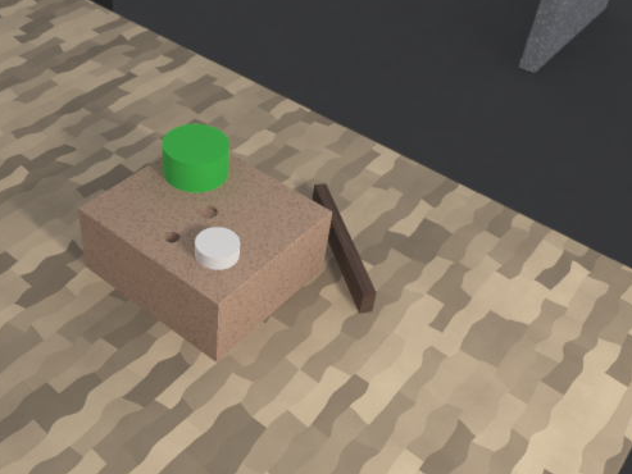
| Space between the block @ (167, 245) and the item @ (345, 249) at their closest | 1.1 cm |
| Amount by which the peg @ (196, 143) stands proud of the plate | 2.3 cm |
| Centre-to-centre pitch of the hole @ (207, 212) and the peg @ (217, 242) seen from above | 3.7 cm |
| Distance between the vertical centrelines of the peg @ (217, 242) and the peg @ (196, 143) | 7.7 cm |
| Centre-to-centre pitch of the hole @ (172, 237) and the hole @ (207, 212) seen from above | 3.1 cm |
